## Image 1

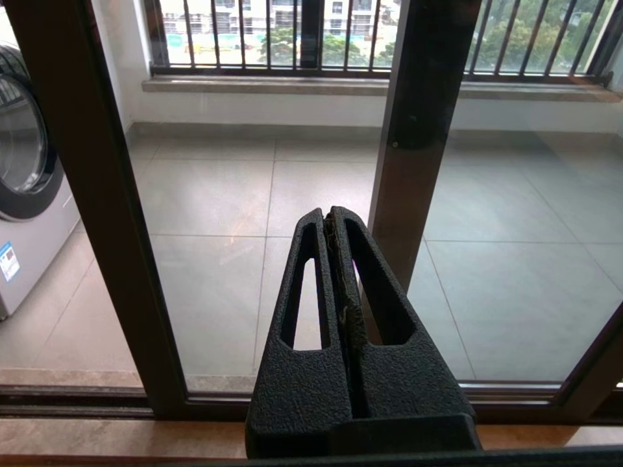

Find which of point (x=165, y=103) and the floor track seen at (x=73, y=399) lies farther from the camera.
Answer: The floor track seen at (x=73, y=399)
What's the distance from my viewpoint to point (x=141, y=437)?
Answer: 933 mm
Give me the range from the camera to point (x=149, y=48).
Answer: 489 mm
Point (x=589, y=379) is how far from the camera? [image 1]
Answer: 953 mm
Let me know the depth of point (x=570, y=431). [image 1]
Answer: 1049 mm
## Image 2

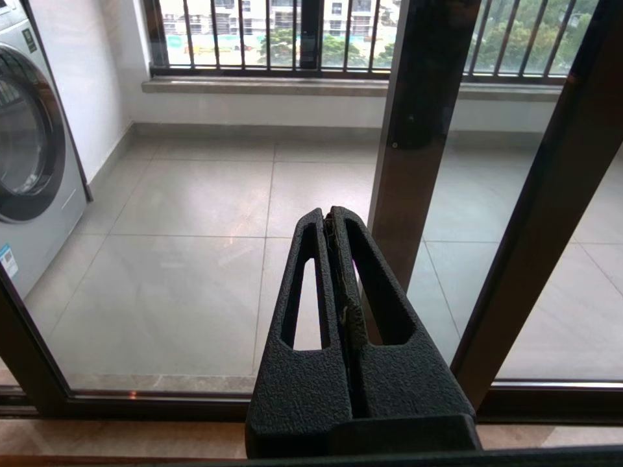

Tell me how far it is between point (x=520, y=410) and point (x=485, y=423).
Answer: 89 mm
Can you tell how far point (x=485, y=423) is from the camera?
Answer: 1053 mm
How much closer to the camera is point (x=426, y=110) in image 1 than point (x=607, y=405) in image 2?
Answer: 511 mm
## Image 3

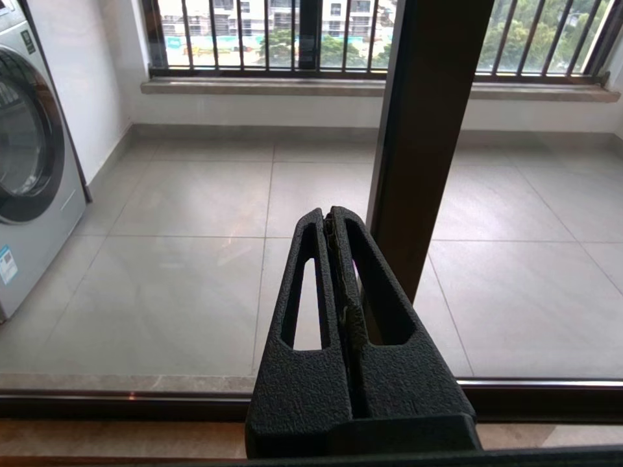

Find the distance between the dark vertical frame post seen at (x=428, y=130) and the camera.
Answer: 557 mm
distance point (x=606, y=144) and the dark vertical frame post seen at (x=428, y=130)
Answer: 2119 mm
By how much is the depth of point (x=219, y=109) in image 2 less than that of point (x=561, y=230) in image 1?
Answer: 93 mm
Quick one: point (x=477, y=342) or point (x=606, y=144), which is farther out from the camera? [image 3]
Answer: Point (x=606, y=144)
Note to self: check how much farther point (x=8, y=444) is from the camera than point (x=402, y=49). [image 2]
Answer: 394 mm
